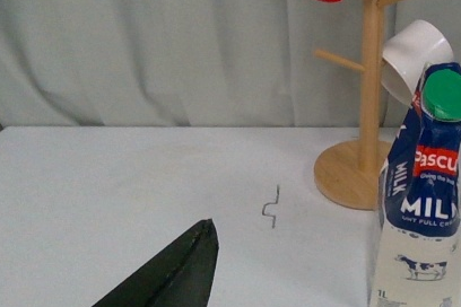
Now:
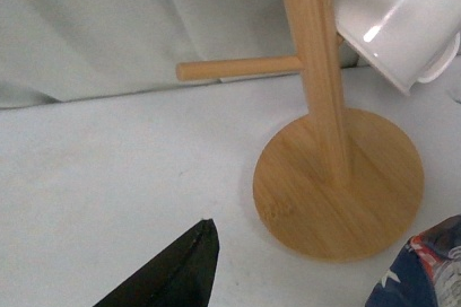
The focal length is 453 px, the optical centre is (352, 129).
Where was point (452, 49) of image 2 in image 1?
hidden
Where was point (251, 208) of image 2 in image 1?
[310, 182]
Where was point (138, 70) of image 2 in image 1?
[250, 104]
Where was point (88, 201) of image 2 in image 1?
[205, 171]
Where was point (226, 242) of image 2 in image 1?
[293, 196]
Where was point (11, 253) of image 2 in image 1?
[155, 189]
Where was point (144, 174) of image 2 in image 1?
[242, 162]
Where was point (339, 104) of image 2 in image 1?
[378, 100]
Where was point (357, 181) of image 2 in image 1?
[379, 170]
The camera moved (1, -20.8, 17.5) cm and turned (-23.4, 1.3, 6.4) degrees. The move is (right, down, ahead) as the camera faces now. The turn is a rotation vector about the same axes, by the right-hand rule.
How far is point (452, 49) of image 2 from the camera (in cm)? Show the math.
Match in image 1: hidden, so can't triangulate
Depth ≈ 28.3 cm
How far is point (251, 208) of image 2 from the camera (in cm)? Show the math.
Match in image 1: (310, 182)
Lens distortion: small
With the camera's turn undone = (310, 182) rotated by (23.4, -1.3, -6.4) degrees = (294, -2)
Disparity in y = -2 - 208 = -210 px
Pixels from centre = -2 - 129 = -131 px
Depth = (focal length * move down - pixels from centre * move ahead) / disparity = (453 * (-20.8) - (-131) * 17.5) / (-210) = (-9422.4 - (-2292.5)) / (-210) = -7129.9 / (-210) = 34.0 cm
